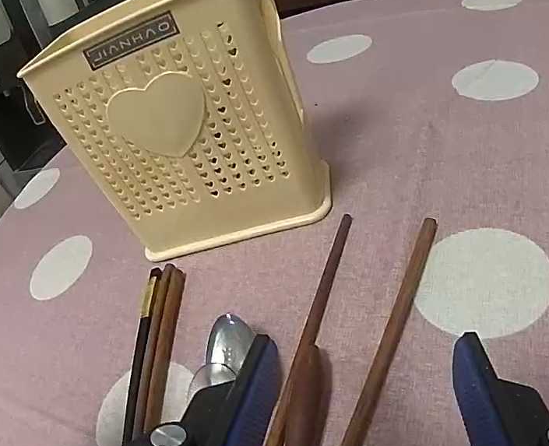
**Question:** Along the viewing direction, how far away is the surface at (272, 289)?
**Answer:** approximately 26.8 cm

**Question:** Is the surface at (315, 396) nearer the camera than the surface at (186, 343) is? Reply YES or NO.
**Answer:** YES

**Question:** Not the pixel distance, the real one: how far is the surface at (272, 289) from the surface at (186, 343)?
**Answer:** approximately 5.8 cm

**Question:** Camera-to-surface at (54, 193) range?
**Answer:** approximately 49.3 cm

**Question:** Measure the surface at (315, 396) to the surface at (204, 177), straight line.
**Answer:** approximately 14.2 cm

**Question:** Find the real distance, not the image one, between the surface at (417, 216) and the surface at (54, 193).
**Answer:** approximately 40.0 cm

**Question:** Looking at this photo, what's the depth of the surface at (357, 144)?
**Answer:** approximately 34.2 cm

